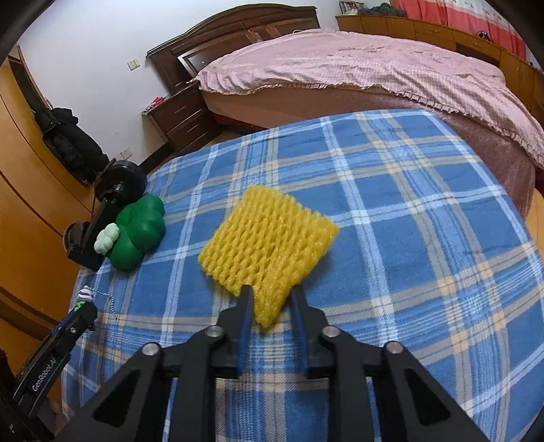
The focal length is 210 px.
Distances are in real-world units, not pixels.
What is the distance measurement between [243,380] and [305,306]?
0.207 feet

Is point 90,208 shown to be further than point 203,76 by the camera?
No

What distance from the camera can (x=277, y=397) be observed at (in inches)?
3.51

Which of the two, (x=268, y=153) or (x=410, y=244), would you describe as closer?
(x=410, y=244)

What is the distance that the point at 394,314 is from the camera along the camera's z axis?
0.10 metres

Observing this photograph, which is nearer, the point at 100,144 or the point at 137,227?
the point at 137,227

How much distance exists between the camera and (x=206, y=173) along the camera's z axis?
0.25 metres

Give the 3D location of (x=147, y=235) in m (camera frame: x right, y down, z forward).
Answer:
(-0.123, 0.012, 0.185)

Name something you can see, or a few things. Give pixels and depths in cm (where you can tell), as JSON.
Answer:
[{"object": "blue plaid cloth", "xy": [409, 212], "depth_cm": 13.5}, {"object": "yellow foam net", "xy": [268, 252]}]

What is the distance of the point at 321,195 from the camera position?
0.17 metres

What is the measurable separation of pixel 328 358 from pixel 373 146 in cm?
19.7

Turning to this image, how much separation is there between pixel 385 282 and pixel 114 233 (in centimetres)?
24.4

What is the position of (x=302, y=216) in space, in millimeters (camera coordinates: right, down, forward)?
(19, -3, 134)

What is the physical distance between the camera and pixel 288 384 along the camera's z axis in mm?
93

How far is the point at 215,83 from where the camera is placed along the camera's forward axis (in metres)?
1.17

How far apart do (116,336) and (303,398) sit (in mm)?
178

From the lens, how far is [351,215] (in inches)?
5.89

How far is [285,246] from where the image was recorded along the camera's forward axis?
0.416ft
